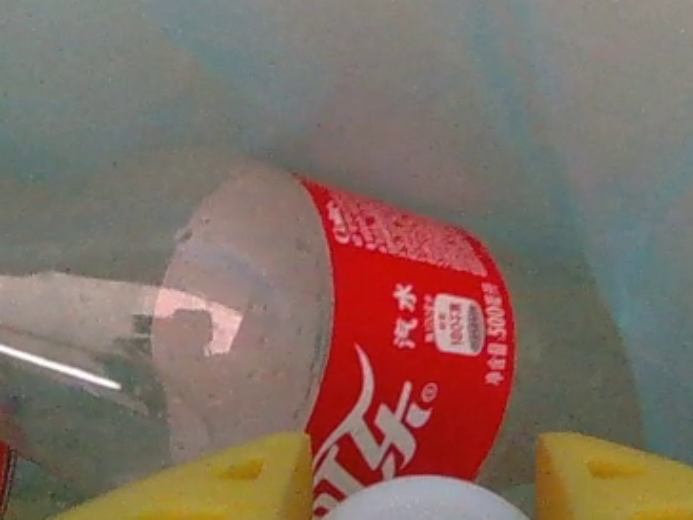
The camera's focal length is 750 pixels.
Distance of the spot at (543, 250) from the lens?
Around 0.148 m
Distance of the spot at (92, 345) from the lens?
Around 0.108 m
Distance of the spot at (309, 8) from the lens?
Around 0.114 m
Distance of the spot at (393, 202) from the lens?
Around 0.143 m
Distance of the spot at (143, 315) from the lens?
Around 0.109 m
